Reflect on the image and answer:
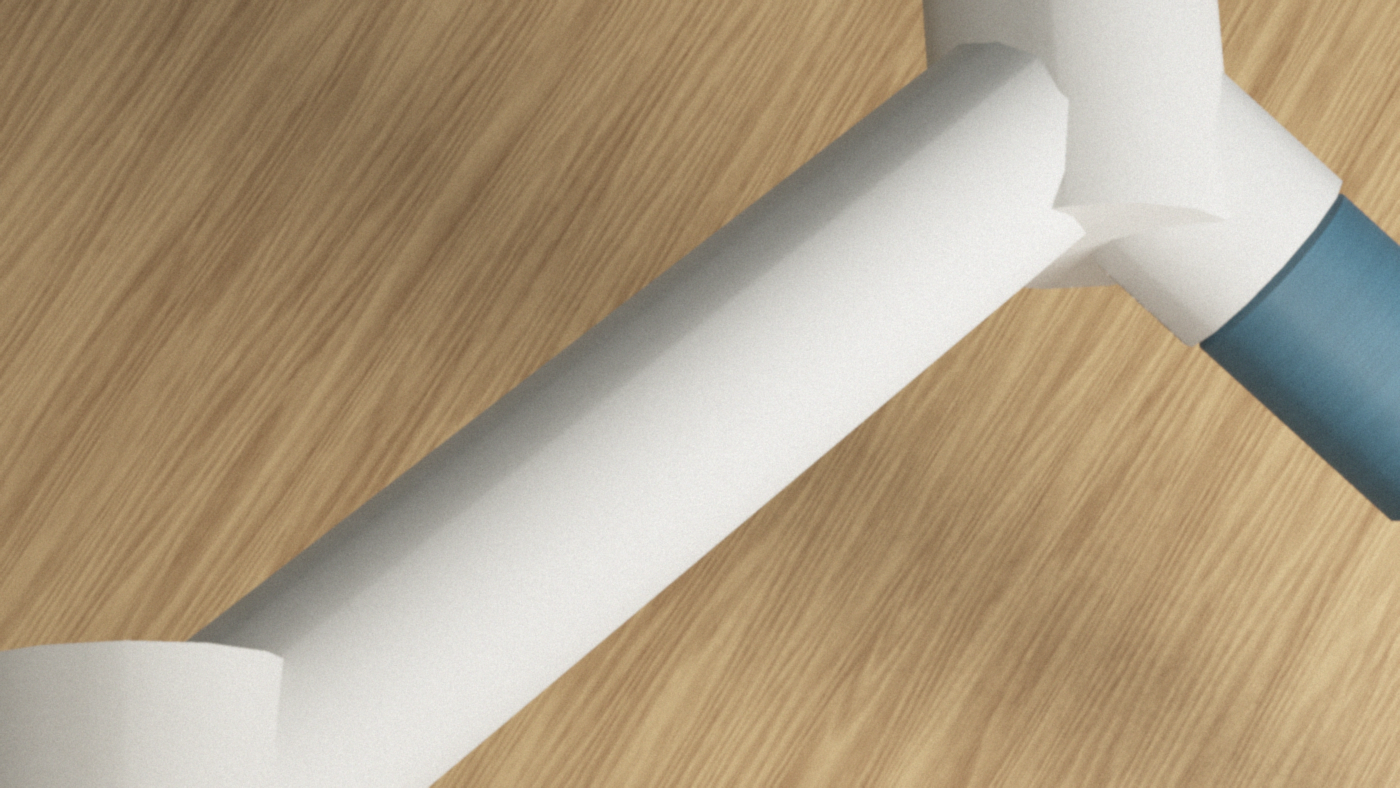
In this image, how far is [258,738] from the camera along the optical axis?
80.2cm

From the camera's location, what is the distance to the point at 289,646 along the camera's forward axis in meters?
0.82

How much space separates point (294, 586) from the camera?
0.84 metres

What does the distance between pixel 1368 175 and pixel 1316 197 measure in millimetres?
318

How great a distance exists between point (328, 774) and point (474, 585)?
0.06 metres

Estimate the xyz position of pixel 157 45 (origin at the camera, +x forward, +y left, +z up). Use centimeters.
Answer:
(130.9, 19.6, 12.6)

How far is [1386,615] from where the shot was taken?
1255 mm

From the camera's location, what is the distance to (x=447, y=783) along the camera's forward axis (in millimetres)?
1243

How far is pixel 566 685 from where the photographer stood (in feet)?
4.10

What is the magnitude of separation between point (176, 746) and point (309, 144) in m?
0.54

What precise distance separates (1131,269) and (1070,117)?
0.177 ft

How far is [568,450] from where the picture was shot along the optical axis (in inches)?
34.12

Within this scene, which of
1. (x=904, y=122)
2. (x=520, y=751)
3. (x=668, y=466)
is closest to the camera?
(x=668, y=466)

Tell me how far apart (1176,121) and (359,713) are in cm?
29.0

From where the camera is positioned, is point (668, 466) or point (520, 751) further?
point (520, 751)

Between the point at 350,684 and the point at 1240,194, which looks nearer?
the point at 350,684

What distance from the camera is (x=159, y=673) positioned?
31.08 inches

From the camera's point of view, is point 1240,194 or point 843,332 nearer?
point 843,332

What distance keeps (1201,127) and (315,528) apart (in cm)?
41.4

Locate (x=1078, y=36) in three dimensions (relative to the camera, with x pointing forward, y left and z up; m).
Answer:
(0.967, -0.101, 0.095)

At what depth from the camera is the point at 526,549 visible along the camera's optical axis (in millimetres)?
851

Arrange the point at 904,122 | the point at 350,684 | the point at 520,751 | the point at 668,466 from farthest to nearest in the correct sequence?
the point at 520,751, the point at 904,122, the point at 668,466, the point at 350,684

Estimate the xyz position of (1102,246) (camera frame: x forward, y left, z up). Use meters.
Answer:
(0.993, -0.110, 0.040)
